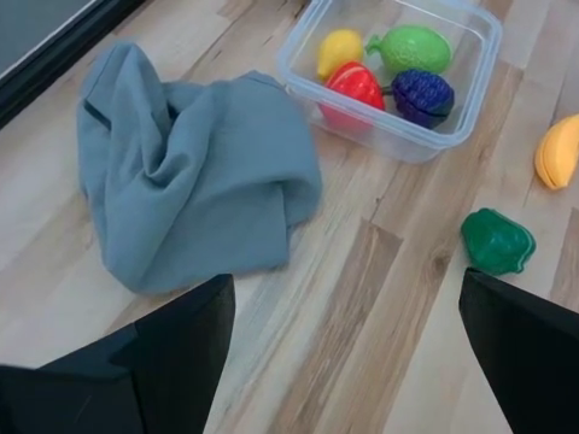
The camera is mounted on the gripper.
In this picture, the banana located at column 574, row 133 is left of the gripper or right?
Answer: right
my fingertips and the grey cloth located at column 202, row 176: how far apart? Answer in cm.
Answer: 20.6 cm
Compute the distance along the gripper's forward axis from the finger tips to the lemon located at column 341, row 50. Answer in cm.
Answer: 30.3 cm
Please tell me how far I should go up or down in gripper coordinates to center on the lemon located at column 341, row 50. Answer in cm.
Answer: 8.2 cm up
